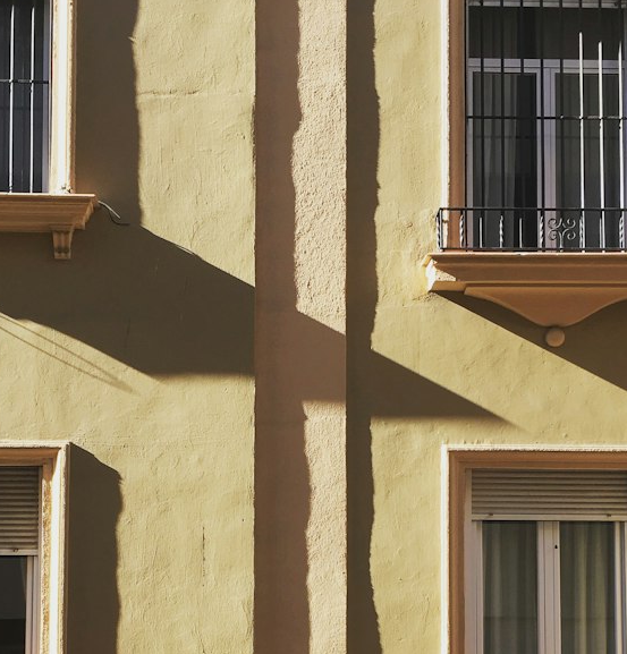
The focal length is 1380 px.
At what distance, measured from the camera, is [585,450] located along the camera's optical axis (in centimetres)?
917

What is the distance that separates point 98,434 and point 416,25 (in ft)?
11.6

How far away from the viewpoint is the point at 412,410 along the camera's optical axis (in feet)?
30.3

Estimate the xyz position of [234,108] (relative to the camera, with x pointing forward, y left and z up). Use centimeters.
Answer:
(939, 53, 147)

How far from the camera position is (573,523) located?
9.36m

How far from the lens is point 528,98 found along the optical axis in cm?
991

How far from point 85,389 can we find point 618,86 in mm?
4301

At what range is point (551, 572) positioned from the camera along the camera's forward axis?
929cm

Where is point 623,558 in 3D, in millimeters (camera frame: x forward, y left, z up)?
(9319, -2099, -1568)

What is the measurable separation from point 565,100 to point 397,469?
294 centimetres

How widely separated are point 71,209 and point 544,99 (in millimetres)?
3437

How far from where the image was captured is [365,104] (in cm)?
954

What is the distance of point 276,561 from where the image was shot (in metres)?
8.99

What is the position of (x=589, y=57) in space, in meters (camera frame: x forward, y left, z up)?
(9.97, -1.95, 1.91)

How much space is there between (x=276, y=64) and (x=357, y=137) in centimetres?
75

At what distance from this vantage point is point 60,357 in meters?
9.06

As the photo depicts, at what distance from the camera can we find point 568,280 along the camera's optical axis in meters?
9.13

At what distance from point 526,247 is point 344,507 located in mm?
2232
